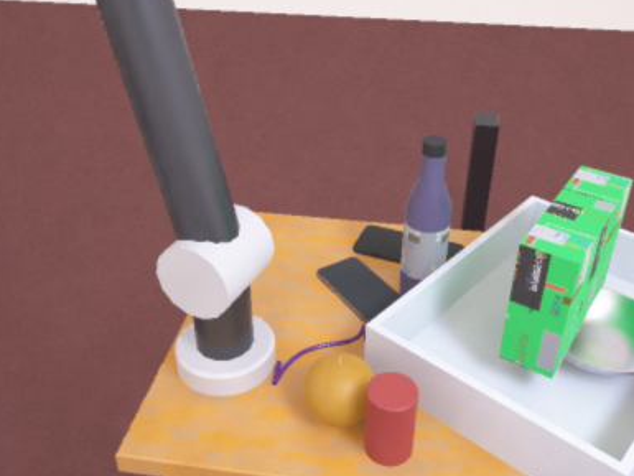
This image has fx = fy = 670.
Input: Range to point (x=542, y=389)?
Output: 784 millimetres.
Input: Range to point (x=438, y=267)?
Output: 893 millimetres.
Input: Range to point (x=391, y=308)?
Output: 794 millimetres.
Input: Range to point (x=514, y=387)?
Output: 786 millimetres.
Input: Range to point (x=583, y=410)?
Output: 757 millimetres.
